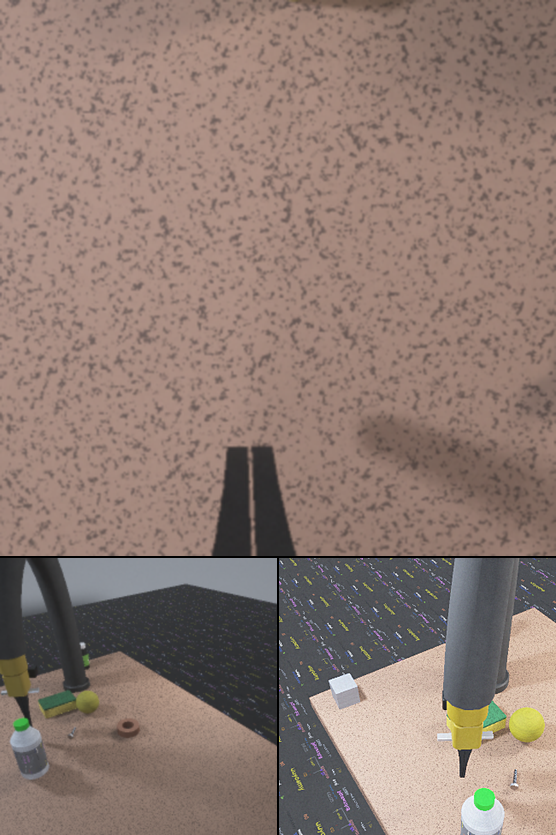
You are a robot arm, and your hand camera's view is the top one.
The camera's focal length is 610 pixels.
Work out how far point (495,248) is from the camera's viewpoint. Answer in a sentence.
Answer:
Relative to the camera, point (495,248) sits at a depth of 16.5 cm.
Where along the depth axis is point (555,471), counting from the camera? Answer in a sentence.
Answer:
From the viewpoint of this photo, point (555,471) is 17.5 cm away.
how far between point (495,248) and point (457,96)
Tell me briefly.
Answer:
distance from point (495,248) to point (457,96) is roughly 4.2 cm
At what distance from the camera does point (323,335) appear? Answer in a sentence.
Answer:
The distance from the camera to point (323,335) comes out to 16.7 cm.
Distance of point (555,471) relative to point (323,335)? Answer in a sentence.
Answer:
In the real scene, point (323,335) and point (555,471) are separated by 7.3 cm, point to point.
